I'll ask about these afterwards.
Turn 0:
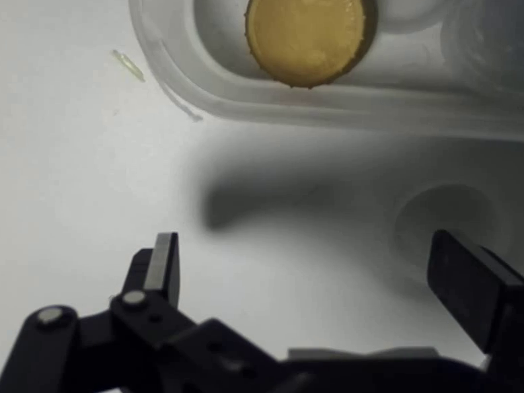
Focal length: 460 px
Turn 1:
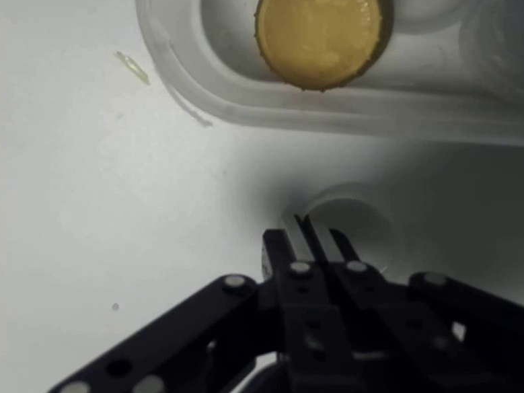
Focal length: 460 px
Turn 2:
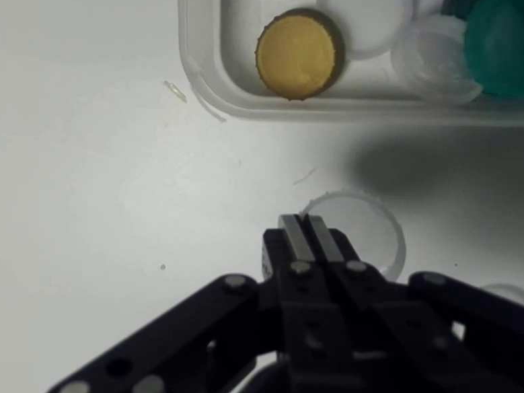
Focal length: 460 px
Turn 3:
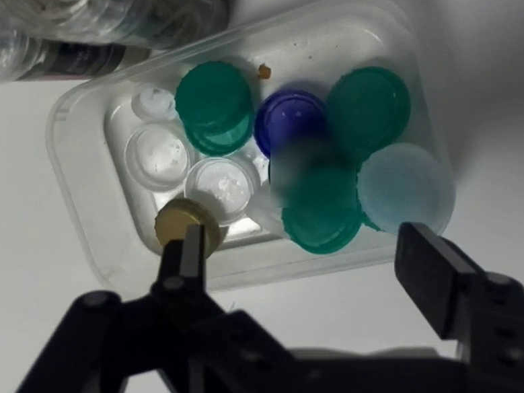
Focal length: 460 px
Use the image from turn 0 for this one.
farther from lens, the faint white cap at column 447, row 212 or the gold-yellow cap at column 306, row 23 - the faint white cap
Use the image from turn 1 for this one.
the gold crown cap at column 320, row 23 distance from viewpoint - 13.3 cm
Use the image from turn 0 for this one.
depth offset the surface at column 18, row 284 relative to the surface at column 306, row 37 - 5.5 cm
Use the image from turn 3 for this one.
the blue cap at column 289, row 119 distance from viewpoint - 23.6 cm
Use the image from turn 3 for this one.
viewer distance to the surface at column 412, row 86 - 23.6 cm
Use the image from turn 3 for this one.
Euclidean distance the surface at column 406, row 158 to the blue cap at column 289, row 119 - 6.4 cm
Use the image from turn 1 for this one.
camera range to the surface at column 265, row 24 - 13.7 cm
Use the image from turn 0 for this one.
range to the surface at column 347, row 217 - 17.6 cm
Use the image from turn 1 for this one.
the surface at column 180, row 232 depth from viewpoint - 17.7 cm
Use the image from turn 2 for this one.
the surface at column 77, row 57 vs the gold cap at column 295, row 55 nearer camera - the gold cap at column 295, row 55
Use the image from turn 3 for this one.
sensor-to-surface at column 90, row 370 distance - 8.8 cm
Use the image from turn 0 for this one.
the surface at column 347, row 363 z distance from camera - 9.1 cm
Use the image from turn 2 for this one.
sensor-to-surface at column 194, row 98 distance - 23.3 cm
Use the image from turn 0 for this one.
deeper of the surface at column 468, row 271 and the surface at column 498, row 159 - the surface at column 498, row 159
